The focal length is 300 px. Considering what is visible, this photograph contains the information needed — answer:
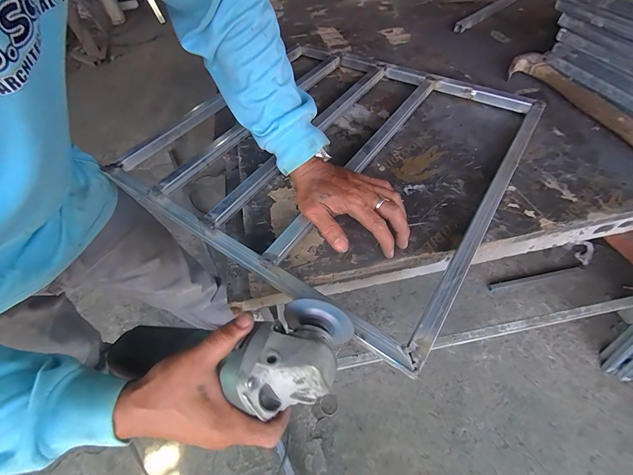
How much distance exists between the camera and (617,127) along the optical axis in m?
0.477

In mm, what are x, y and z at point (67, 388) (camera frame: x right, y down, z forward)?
(-204, 124, 242)

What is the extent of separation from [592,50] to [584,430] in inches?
38.51

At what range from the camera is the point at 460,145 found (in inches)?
19.72

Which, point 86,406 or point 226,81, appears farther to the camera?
point 226,81

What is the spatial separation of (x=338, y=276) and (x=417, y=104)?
0.387 metres

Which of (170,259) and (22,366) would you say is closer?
(22,366)

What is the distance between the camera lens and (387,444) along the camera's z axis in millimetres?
865

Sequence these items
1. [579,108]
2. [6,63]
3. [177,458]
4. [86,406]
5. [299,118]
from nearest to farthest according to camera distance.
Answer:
[6,63]
[86,406]
[299,118]
[579,108]
[177,458]

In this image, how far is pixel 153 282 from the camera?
60.6 cm

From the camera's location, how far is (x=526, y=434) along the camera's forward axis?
85.3cm

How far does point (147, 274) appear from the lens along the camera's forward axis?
590 mm

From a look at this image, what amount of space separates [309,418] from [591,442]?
31.34 inches

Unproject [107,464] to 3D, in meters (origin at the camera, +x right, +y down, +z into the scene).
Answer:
(-0.614, 0.667, 0.866)

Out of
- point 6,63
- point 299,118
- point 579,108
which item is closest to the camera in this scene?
point 6,63

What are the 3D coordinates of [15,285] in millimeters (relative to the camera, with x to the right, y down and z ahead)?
(-408, 65, 401)

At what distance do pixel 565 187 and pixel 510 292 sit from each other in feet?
2.705

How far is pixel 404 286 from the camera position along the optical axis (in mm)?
1185

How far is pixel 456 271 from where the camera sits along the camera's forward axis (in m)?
0.340

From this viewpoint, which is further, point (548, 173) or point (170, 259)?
point (170, 259)

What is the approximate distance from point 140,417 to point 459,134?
23.03 inches

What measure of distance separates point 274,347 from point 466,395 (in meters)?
0.934

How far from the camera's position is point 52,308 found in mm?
485
